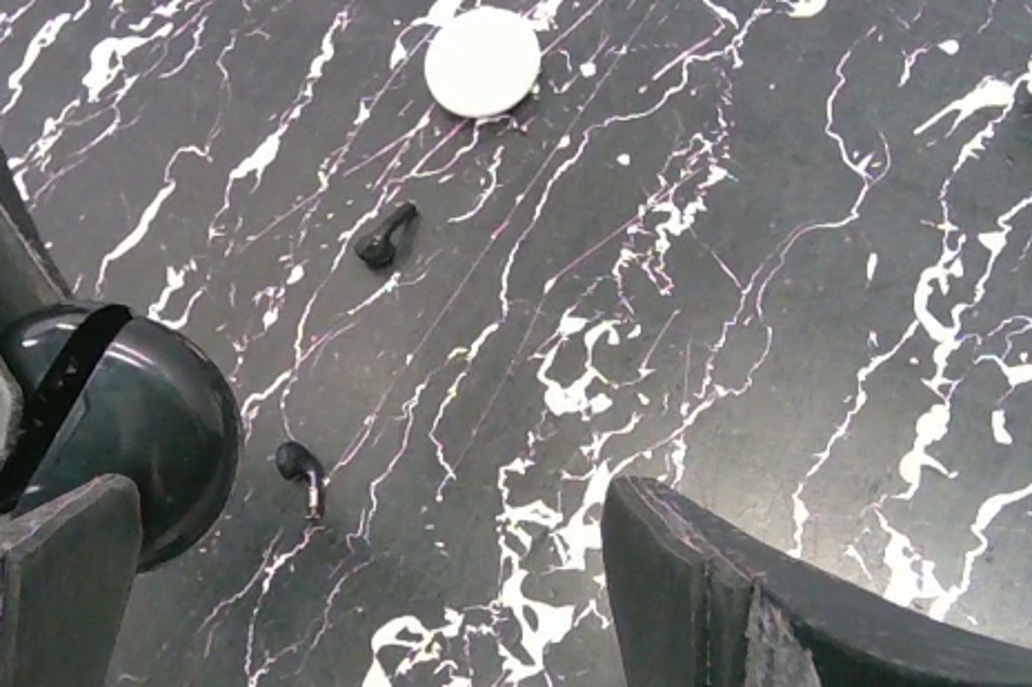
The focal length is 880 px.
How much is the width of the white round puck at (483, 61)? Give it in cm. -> 5.0 cm
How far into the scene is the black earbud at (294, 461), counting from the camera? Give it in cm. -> 34.3 cm
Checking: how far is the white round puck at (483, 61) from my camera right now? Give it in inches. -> 14.8 in
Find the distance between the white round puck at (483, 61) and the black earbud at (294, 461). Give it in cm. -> 18.9 cm
